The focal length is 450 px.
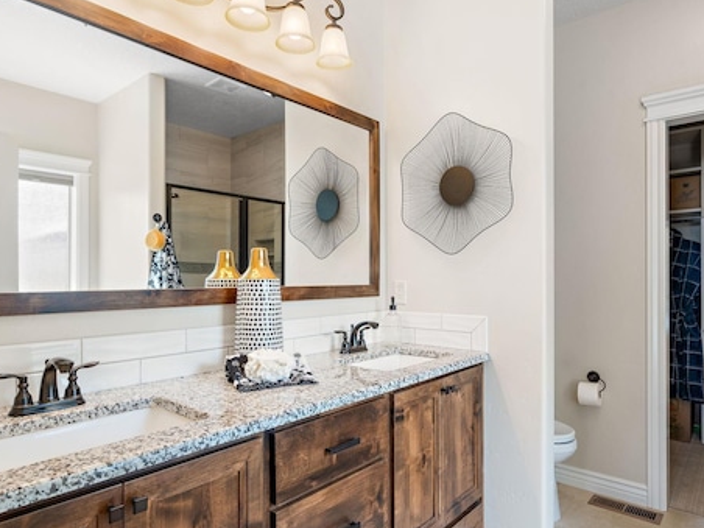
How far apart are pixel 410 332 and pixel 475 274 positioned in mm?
466

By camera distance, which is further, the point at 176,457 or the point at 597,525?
the point at 597,525

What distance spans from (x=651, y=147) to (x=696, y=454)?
228cm

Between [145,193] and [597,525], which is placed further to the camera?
[597,525]

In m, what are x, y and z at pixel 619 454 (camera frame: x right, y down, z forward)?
(1.57, 1.11, 2.52)

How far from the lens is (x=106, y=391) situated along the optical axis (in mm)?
1362

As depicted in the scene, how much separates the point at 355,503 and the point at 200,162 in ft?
4.19

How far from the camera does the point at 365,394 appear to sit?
139 cm

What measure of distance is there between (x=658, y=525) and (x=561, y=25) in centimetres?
297

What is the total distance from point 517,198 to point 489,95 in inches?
19.9

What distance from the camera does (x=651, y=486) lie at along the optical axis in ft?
7.82

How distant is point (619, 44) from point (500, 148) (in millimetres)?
1390

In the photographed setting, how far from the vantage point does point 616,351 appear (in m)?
2.56

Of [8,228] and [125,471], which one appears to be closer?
[125,471]

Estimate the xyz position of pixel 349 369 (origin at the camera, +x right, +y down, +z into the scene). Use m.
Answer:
(-0.01, 0.40, 1.69)

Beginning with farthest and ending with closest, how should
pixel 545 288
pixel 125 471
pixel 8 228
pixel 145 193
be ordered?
1. pixel 545 288
2. pixel 145 193
3. pixel 8 228
4. pixel 125 471

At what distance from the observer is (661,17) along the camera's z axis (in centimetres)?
251

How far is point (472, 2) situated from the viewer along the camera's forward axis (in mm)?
2132

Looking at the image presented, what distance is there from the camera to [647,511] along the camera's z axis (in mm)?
2347

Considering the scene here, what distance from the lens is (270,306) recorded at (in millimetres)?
1630

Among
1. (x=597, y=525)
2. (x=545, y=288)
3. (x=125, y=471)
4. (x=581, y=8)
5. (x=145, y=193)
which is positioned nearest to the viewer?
(x=125, y=471)

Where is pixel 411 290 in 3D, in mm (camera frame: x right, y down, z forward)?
(316, 139, 2316)

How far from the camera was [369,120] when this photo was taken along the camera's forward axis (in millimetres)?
2338
